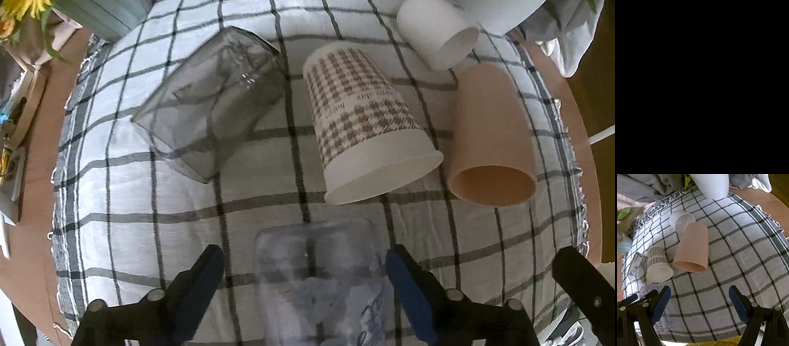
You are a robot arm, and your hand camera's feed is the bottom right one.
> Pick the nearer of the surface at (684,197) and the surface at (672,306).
The surface at (672,306).
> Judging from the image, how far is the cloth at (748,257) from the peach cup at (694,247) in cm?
About 12.7 centimeters.
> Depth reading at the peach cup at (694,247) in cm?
About 16.6 centimeters.
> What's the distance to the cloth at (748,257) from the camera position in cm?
About 18.7 centimeters.
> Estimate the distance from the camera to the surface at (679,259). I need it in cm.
About 16.1 centimeters.
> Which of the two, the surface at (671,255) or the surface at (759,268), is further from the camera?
The surface at (671,255).
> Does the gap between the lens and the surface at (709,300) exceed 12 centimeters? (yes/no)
Yes.
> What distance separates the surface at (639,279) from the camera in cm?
About 27.6 centimeters.
